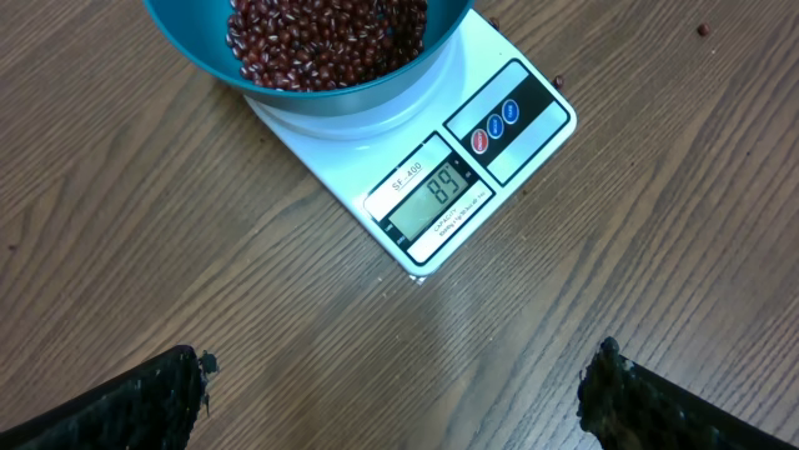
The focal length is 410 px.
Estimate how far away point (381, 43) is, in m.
0.234
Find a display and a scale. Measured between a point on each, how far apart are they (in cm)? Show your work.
Display: pixel (437, 193), depth ≈ 25.4 cm
Scale: pixel (422, 161), depth ≈ 25.5 cm
Gap in the image plane ≈ 2.2 cm
Depth gap = 25.5 − 25.4 = 0.1 cm
Straight-line distance = √(gap in the image plane² + depth gap²) = √(2.2² + 0.1²) = 2.2 cm
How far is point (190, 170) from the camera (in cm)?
27.5
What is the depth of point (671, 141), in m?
0.278
